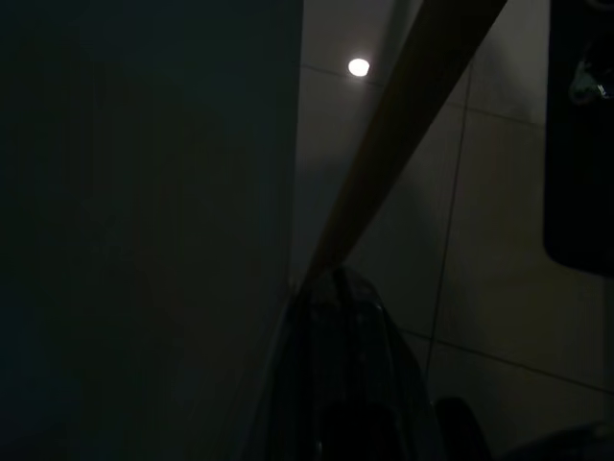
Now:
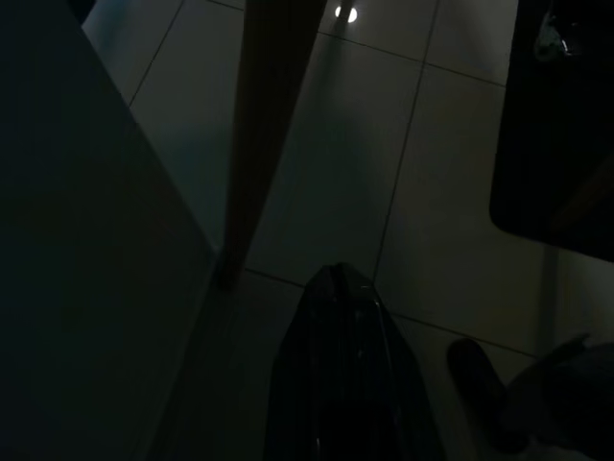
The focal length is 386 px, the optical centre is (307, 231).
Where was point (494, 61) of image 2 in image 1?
[533, 105]
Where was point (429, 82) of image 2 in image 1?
[474, 123]
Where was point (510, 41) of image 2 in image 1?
[546, 87]
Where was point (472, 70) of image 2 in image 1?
[513, 113]
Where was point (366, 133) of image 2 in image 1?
[419, 171]
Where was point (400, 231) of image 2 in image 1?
[459, 264]
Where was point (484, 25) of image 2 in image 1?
[521, 73]
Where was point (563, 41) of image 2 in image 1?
[600, 86]
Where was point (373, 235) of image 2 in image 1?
[434, 268]
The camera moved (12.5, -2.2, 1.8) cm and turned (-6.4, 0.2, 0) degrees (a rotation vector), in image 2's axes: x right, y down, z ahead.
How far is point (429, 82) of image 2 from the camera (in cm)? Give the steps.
Match in image 1: (474, 123)
Lens distortion: small
Without the rotation = (474, 123) rotated by (6.4, -0.2, 0) degrees = (479, 75)
Disparity in x = 479 - 429 = 50 px
Pixels from centre = 479 - 307 = 172 px
Depth = (focal length * move right - pixels from centre * move ahead) / disparity = (386 * 12.5 - 172 * 1.8) / 50 = (4825 - 309.6) / 50 = 4515.4 / 50 = 90.3 cm
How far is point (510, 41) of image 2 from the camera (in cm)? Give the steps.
Match in image 1: (546, 87)
Lens distortion: small
Without the rotation = (546, 87) rotated by (6.4, -0.2, 0) degrees = (556, 36)
Disparity in x = 556 - 510 = 46 px
Pixels from centre = 556 - 307 = 249 px
Depth = (focal length * move right - pixels from centre * move ahead) / disparity = (386 * 12.5 - 249 * 1.8) / 46 = (4825 - 448.2) / 46 = 4376.8 / 46 = 95.1 cm
